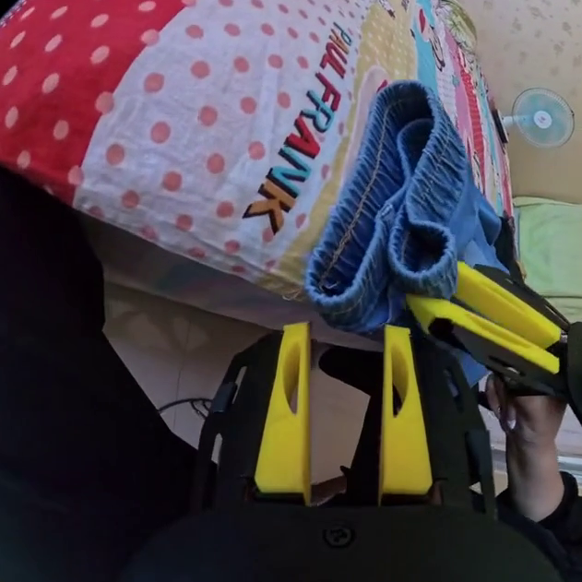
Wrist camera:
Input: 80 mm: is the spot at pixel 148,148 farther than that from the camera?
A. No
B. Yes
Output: B
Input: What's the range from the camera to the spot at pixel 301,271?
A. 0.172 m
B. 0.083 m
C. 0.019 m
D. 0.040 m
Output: A
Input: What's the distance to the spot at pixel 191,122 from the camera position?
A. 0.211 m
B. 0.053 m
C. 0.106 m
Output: C
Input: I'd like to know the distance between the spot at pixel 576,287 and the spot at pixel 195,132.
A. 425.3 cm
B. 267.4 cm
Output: B
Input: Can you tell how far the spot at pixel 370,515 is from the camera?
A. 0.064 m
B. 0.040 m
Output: B
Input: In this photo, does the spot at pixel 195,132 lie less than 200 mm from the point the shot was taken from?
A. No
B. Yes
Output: B
